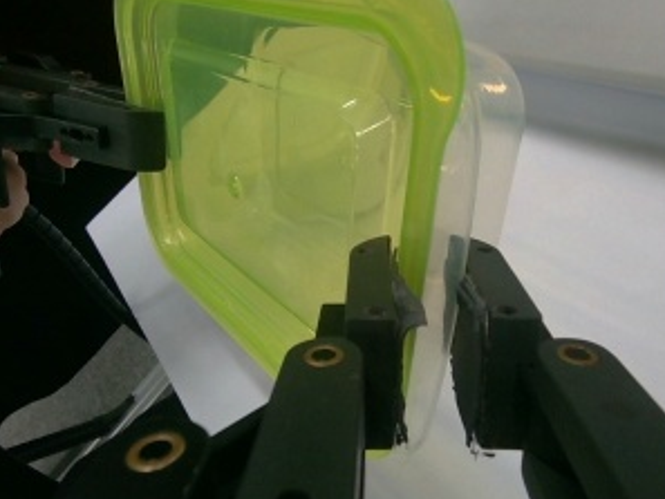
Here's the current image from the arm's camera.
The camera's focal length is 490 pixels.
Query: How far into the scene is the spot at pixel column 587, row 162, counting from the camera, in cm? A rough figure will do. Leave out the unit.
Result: 25
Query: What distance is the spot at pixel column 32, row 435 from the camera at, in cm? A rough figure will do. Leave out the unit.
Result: 142
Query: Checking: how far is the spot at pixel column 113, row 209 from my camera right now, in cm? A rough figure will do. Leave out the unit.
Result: 54
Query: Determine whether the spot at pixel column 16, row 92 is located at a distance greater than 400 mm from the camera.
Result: no
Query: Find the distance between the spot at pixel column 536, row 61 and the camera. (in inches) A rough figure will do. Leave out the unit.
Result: 12
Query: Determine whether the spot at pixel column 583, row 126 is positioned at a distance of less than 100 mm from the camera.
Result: no
